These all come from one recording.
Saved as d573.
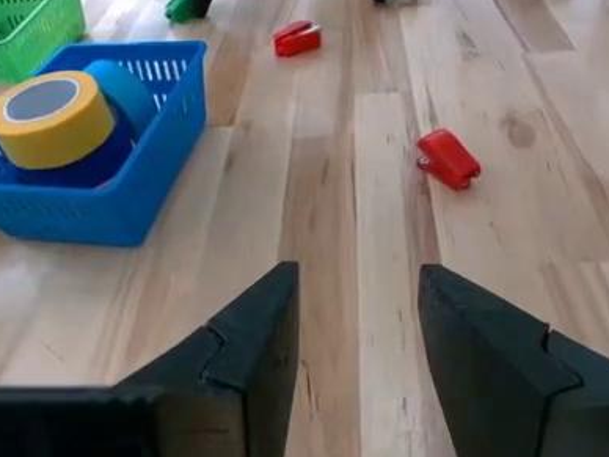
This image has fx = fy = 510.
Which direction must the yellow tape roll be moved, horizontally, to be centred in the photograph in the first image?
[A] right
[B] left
[A] right
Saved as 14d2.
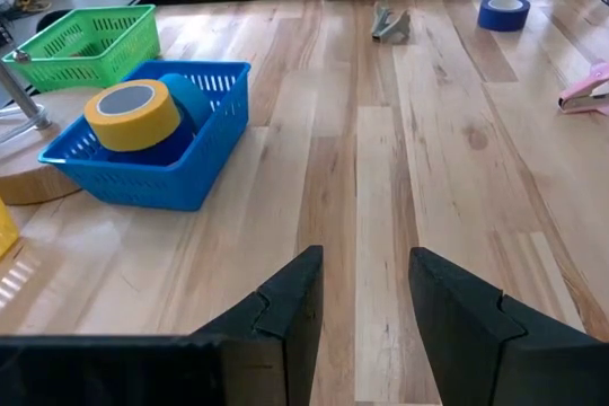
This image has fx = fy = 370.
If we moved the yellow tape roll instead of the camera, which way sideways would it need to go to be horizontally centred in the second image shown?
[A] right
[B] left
[A] right
